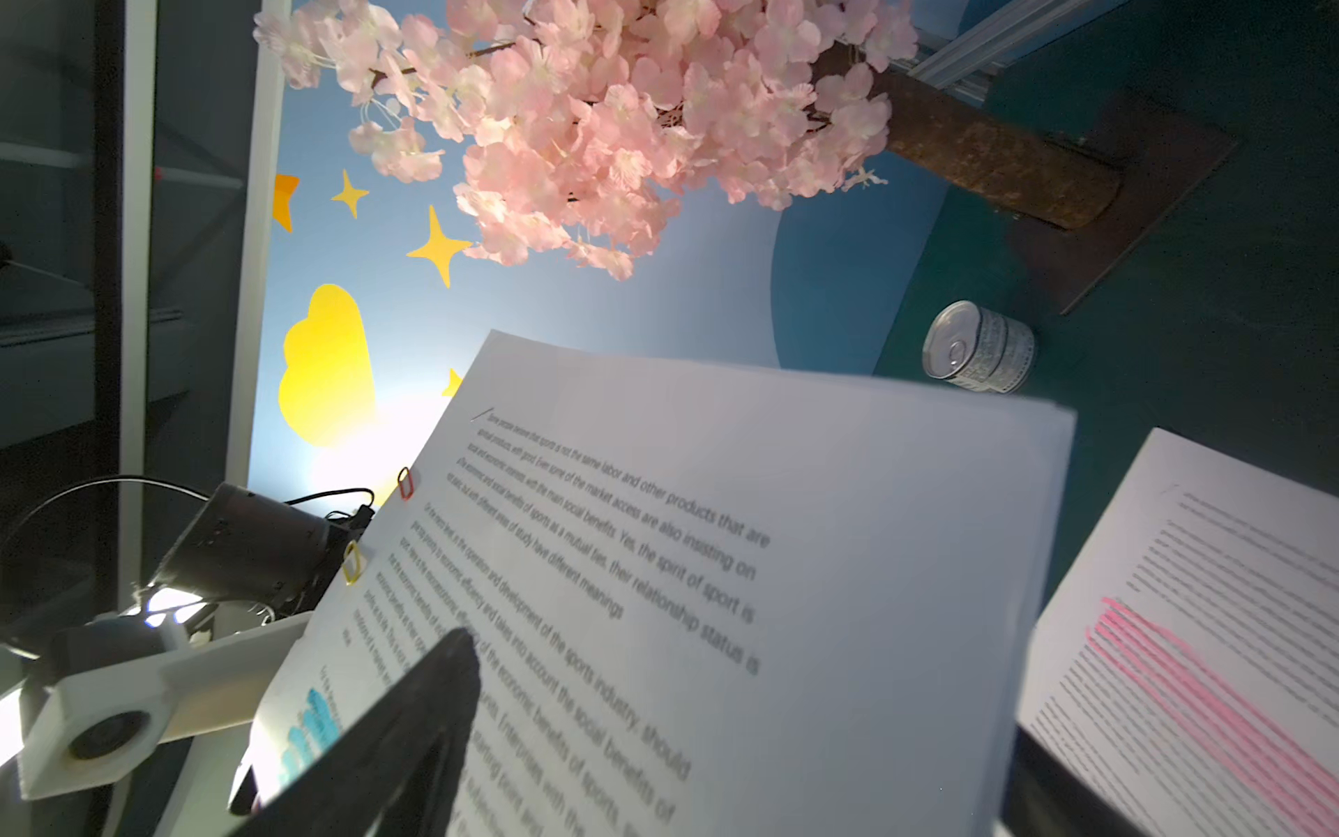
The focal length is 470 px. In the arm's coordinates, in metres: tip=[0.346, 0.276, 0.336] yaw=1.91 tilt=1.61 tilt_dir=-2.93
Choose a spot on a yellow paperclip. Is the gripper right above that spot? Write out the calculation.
Yellow paperclip: pixel (353, 563)
Going straight down, the gripper lands: right of the image
Error right in the image ≈ -0.095 m
Error up in the image ≈ 0.093 m
Image right, in the arm's axes = (cos(yaw), sin(yaw)) = (cos(1.91), sin(1.91)) = (-0.333, 0.943)
Image up, in the arm's axes = (-sin(yaw), cos(yaw)) = (-0.943, -0.333)
Move = error right * image right + error up * image up = -0.095 * (-0.333, 0.943) + 0.093 * (-0.943, -0.333) = (-0.056, -0.121) m
Goal = tip + move = (0.346, 0.276) + (-0.056, -0.121) = (0.290, 0.155) m
Length of the move = sqrt((-0.056)^2 + (-0.121)^2) = 0.133 m
Lined up (within 0.02 m)? 0.133 >= 0.02, so no
